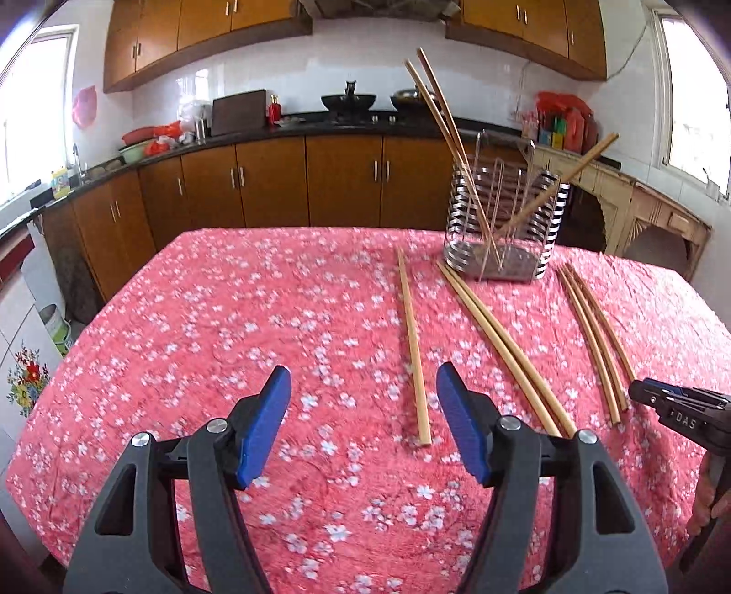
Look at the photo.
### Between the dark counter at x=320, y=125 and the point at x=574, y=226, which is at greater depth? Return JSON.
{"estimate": "dark counter at x=320, y=125"}

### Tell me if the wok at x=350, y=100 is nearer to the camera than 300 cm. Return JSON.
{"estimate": true}

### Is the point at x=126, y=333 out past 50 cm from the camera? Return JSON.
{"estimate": false}

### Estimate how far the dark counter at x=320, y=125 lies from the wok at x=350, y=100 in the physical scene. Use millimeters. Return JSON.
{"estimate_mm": 212}

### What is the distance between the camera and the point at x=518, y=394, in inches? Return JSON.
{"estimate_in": 7.2}

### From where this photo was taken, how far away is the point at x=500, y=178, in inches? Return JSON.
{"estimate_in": 10.6}

